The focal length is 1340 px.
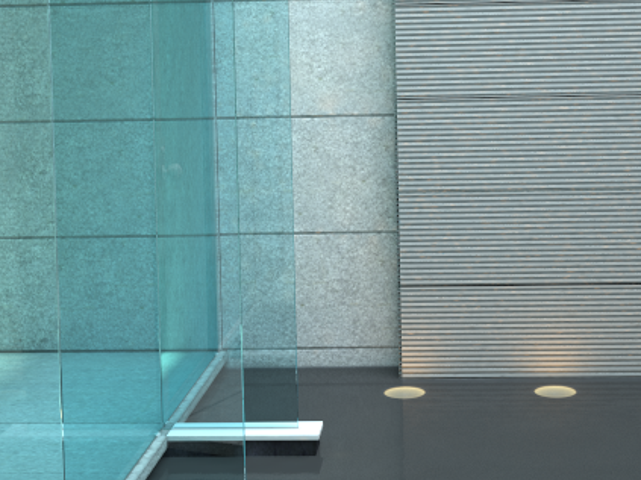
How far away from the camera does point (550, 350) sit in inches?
176

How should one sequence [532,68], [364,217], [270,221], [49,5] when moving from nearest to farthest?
[49,5] → [270,221] → [532,68] → [364,217]

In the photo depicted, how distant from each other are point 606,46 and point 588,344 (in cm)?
99

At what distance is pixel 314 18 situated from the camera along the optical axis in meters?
4.55

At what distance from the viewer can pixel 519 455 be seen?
369 cm

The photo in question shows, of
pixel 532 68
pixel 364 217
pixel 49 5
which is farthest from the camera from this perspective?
pixel 364 217

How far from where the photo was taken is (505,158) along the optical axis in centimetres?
438

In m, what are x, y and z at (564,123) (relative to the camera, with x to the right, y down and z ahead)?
(0.80, -0.38, 4.35)

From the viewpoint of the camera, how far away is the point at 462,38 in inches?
171

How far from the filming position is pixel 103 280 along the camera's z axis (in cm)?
280

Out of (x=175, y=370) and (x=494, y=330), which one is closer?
(x=175, y=370)

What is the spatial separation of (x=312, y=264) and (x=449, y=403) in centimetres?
76

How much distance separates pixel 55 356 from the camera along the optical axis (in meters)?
2.80

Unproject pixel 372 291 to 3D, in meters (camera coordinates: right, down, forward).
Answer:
(0.18, 0.18, 4.68)

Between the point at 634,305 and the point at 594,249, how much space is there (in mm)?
226

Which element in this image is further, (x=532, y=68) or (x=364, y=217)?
(x=364, y=217)

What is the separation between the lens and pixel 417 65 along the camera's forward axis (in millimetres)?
4361

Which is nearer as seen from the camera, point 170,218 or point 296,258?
point 170,218

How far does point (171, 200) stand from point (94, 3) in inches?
16.9

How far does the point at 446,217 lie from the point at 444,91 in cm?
42

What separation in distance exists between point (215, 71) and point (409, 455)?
1.44m

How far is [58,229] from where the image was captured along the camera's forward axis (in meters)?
2.79

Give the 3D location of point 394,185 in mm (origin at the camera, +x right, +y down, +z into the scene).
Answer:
(255, -188, 4614)
